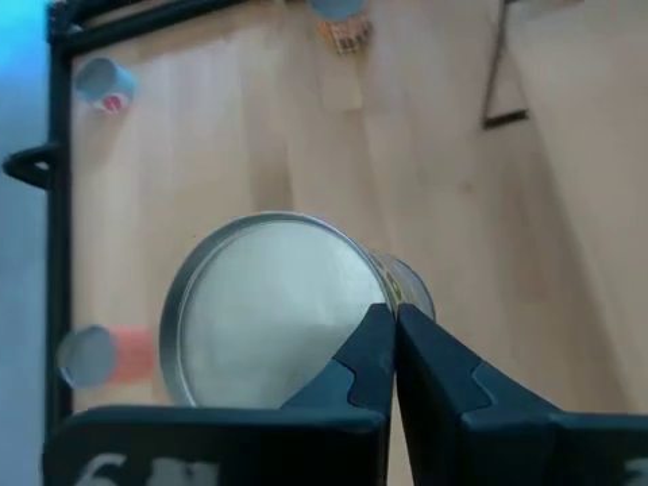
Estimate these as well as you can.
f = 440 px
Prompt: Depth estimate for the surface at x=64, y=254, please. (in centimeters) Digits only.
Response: 54.5

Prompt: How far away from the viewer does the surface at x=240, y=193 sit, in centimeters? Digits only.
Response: 50.5

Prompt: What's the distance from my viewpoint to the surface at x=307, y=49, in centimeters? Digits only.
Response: 52.5

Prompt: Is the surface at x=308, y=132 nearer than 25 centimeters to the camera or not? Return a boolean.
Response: false

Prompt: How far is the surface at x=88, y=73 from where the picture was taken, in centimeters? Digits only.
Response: 56.8

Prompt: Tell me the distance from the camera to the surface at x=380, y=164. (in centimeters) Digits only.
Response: 46.6

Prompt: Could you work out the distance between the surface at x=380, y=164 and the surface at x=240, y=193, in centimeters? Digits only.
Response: 16.1

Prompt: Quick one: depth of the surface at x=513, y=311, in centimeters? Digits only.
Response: 39.7

